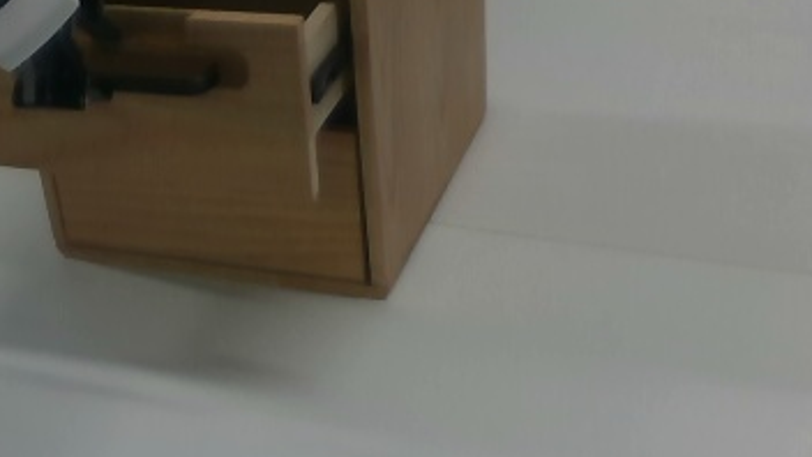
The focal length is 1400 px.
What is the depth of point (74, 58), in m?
0.99
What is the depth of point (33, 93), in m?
0.96
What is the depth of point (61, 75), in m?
1.02
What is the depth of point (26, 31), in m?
0.85
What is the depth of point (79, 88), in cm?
101.8
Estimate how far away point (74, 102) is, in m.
1.00
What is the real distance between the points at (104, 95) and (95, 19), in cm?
5.7
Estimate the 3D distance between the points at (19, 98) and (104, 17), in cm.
11.7
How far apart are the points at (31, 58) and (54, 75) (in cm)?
5.2
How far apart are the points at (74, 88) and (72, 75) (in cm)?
1.1
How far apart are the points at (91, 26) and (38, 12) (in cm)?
21.1
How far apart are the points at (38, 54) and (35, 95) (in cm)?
2.8
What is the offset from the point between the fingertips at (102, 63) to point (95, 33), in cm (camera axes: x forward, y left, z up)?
0.1, 0.5, 2.3
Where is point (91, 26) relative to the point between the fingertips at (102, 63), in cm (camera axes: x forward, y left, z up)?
-1.1, 0.8, 2.6
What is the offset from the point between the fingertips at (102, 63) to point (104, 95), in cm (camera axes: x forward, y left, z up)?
-1.5, -0.3, -2.6
